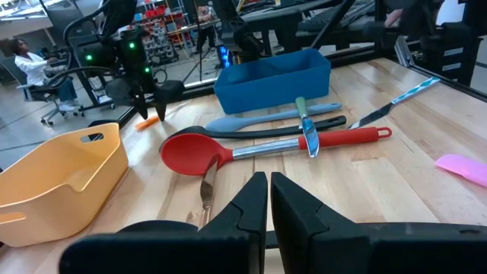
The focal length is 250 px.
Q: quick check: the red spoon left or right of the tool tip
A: Left.
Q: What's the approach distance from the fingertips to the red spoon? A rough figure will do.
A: 26 centimetres.
